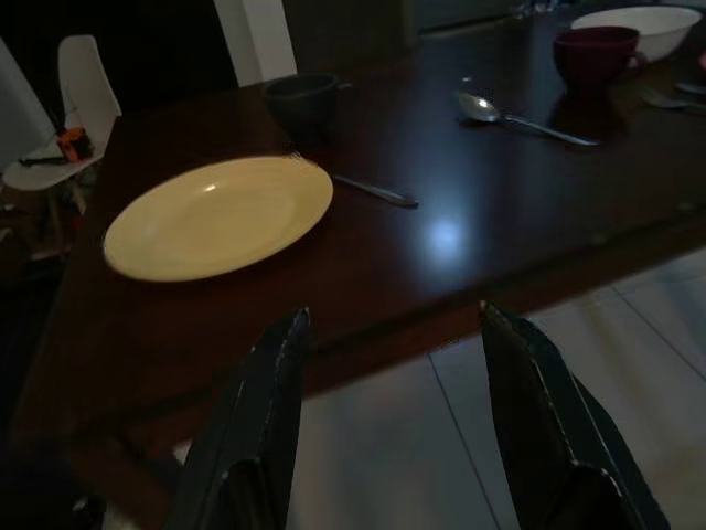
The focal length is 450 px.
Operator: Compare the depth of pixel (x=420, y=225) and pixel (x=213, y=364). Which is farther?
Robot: pixel (x=420, y=225)
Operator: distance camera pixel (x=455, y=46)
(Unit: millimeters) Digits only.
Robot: 824
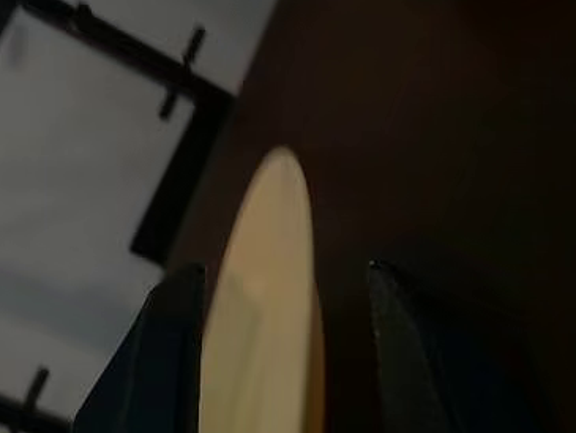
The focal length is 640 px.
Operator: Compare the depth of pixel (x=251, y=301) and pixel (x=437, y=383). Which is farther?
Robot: pixel (x=251, y=301)
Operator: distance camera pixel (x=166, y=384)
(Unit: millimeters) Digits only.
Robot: 75
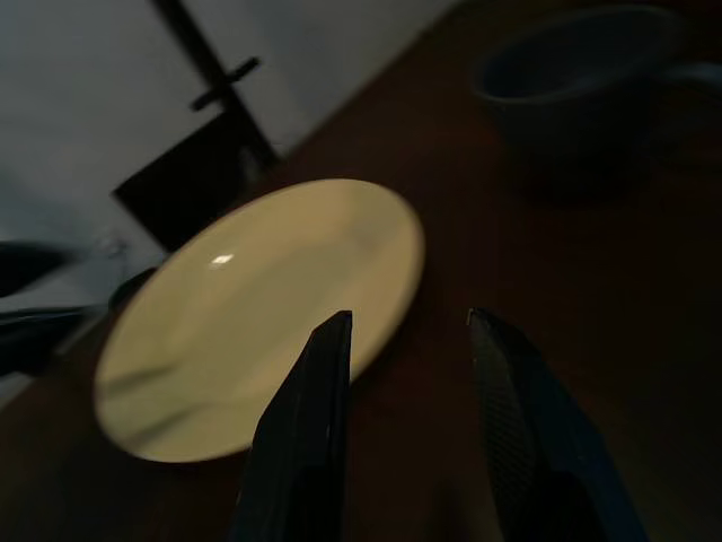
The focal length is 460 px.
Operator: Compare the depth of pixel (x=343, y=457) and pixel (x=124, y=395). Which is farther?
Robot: pixel (x=124, y=395)
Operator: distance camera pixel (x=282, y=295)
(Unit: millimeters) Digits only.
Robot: 275
